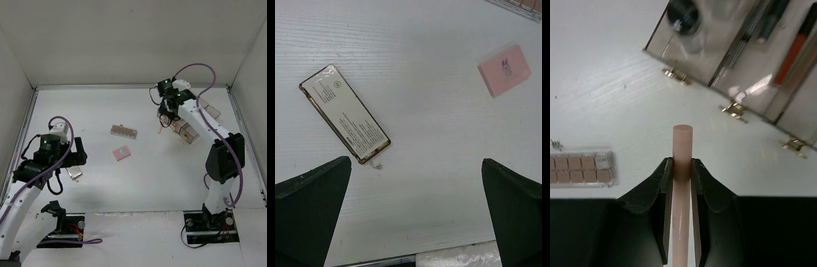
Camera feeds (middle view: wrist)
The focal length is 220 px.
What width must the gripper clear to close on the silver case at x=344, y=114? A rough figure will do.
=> 51 millimetres
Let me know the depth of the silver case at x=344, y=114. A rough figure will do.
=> 281 millimetres
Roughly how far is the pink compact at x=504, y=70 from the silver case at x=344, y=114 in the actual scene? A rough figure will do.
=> 240 millimetres
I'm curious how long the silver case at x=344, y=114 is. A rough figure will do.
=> 129 millimetres
